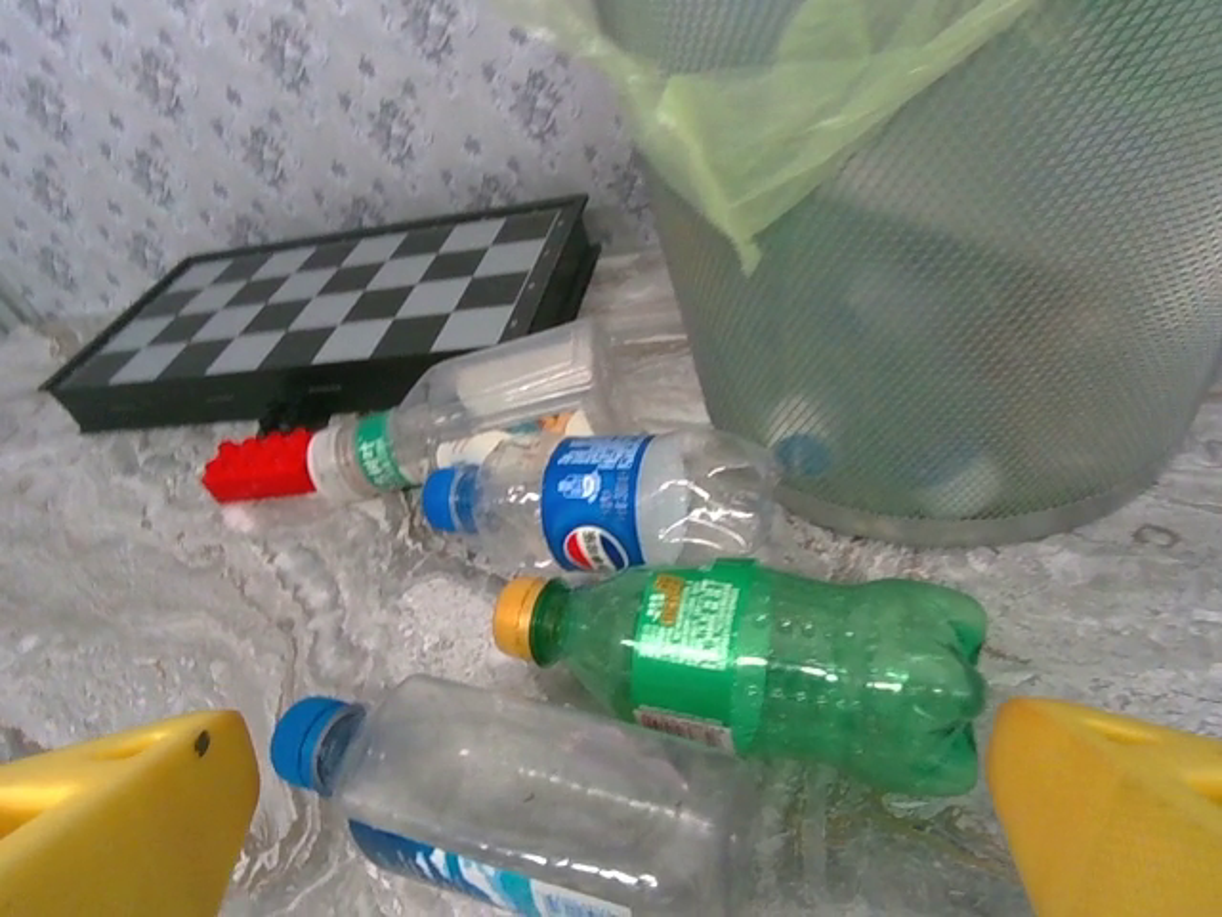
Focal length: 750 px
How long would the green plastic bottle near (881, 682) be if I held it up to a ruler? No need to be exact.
around 16 cm

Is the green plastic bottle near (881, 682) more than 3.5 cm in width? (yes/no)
yes

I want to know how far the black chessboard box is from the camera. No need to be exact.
around 48 cm

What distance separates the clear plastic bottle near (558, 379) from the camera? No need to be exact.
around 34 cm

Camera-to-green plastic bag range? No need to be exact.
around 20 cm

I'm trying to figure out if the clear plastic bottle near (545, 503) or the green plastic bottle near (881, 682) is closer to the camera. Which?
the green plastic bottle

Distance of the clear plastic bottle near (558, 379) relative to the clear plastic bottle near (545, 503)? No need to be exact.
around 7 cm

